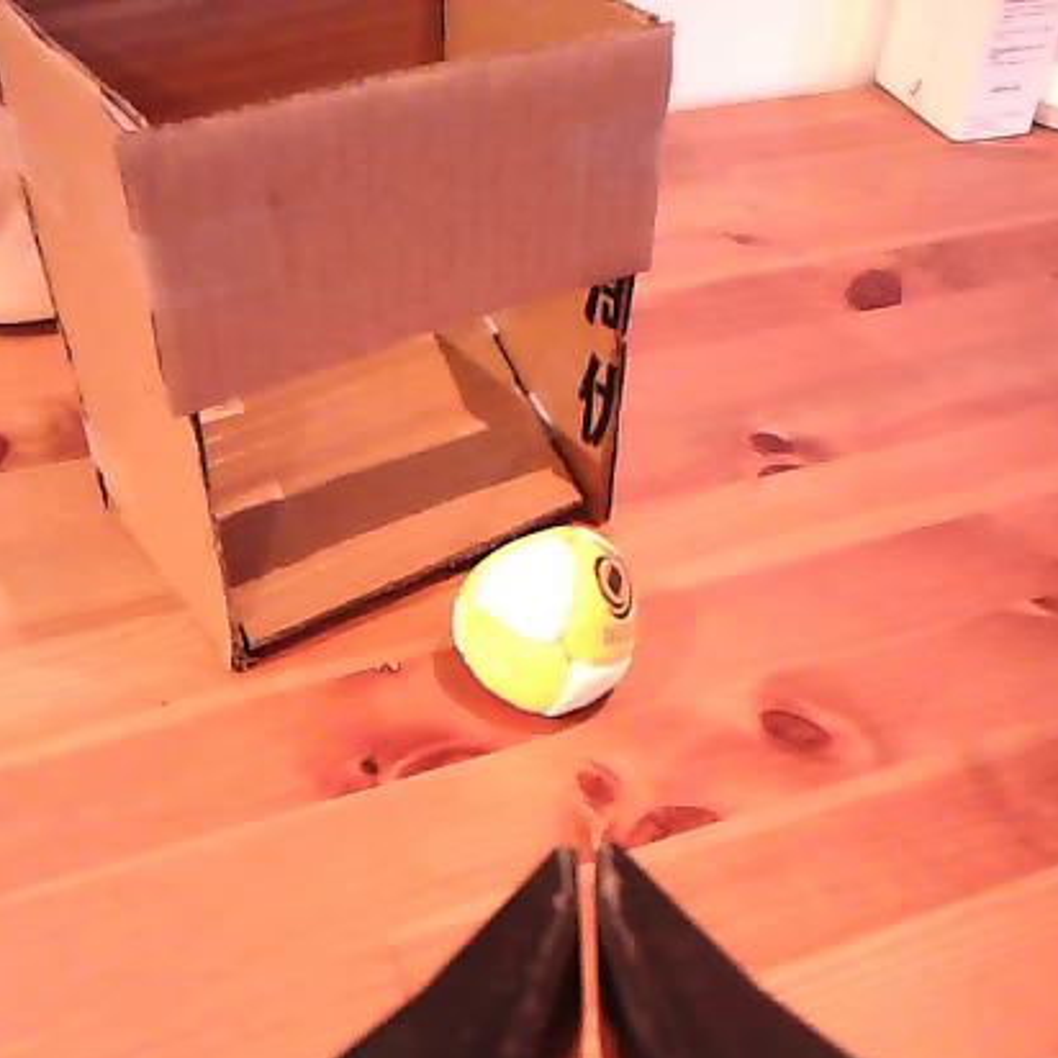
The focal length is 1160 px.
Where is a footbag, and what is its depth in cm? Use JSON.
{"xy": [545, 620], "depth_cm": 34.0}
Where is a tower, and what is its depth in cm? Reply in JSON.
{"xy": [329, 286], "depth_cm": 30.4}
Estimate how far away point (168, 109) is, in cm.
35.8
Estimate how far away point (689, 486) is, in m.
0.449
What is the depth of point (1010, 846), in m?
0.341
